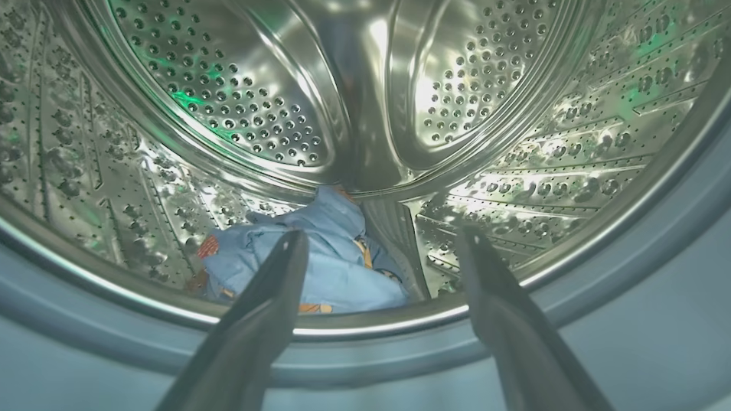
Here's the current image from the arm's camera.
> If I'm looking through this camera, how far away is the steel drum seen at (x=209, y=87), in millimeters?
392 millimeters
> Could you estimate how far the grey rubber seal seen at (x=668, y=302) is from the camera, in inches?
4.6 inches
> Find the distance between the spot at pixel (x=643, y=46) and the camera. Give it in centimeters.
28.8 centimeters
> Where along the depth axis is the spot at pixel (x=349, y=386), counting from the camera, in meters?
0.164 meters
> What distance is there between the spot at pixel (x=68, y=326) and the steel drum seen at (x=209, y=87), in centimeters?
29.6 centimeters
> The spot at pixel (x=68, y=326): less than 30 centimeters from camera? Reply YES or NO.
YES
